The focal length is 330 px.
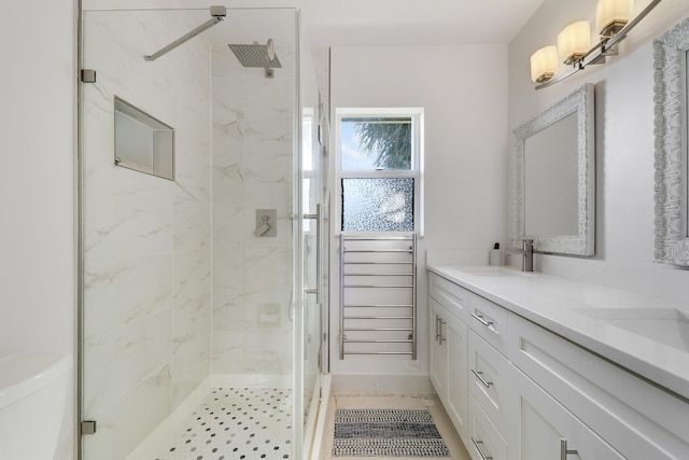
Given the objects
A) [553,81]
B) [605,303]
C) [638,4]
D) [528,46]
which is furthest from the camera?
[528,46]

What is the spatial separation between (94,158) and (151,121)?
34 cm

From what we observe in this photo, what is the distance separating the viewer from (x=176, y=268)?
5.16ft

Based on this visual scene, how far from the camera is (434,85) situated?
237 centimetres

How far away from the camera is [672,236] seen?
44.5 inches

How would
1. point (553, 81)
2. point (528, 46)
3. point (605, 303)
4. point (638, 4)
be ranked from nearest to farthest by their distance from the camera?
point (605, 303) → point (638, 4) → point (553, 81) → point (528, 46)

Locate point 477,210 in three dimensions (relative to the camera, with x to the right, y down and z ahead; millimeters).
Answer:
(966, -141, 2365)

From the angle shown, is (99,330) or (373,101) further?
(373,101)

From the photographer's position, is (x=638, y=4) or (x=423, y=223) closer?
(x=638, y=4)

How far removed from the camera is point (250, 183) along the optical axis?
4.77 ft

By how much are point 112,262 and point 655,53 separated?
2.24 metres

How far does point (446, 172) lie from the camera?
2371 mm

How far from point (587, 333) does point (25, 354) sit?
57.8 inches

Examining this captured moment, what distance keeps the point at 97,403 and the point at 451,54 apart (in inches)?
112

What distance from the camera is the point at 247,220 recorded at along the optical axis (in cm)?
146

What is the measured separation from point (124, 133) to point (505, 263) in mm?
2381

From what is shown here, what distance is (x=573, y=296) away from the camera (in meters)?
1.19

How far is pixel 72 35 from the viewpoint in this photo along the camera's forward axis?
47.8 inches

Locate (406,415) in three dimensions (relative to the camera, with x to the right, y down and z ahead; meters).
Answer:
(0.39, 1.17, 2.06)

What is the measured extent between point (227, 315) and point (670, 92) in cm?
196

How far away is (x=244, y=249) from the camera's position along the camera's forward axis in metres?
1.52

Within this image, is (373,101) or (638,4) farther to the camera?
(373,101)

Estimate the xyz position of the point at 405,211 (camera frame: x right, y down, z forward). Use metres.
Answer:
(0.46, -0.14, 2.49)
